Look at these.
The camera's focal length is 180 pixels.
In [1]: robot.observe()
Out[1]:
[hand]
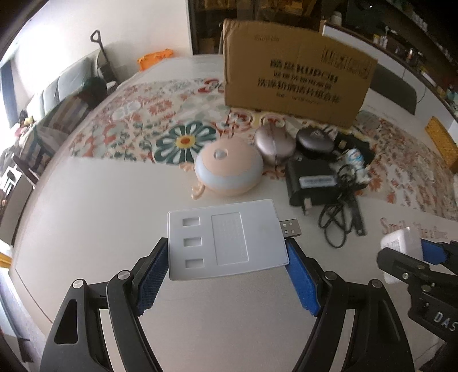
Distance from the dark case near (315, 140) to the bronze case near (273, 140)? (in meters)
0.058 meters

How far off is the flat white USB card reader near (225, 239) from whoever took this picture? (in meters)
0.105 meters

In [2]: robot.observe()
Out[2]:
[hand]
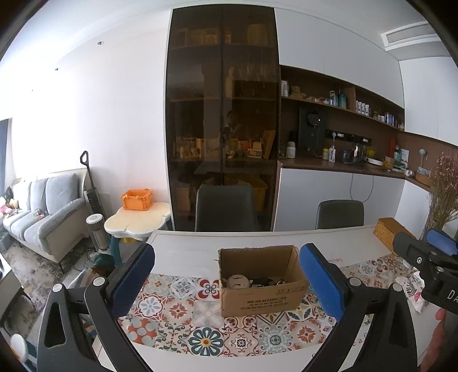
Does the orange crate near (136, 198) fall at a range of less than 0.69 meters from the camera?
no

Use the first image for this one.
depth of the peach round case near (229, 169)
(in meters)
0.162 meters

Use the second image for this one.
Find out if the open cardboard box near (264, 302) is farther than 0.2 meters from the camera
yes

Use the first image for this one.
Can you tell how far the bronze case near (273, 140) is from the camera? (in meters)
0.187 meters

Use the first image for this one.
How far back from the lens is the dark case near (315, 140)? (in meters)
0.192 meters

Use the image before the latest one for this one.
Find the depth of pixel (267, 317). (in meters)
0.119 meters

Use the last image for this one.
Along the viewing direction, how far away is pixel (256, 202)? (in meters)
1.467 meters

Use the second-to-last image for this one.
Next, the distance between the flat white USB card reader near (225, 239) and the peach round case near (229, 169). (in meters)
0.077 meters

